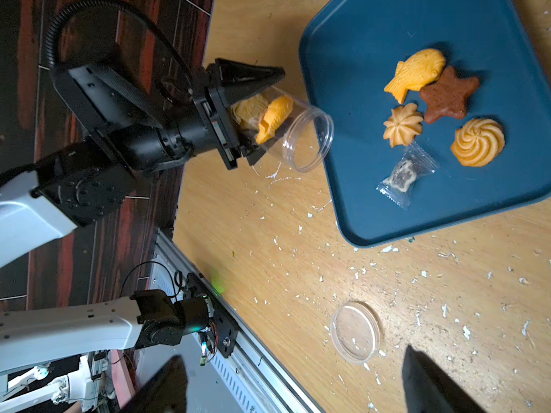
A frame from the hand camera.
how far is the blue tray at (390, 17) in front of gripper along the direction its pointing
A: 562mm
B: 315mm
Answer: B: 315mm
Which way is the blue tray, left or right of the gripper jaws?
A: right
B: left
Answer: A: right
In the tool frame, what's the up-or-down component of the offset to the blue tray from the tool axis?
A: up: 140mm
B: down: 140mm
Answer: A: up: 140mm
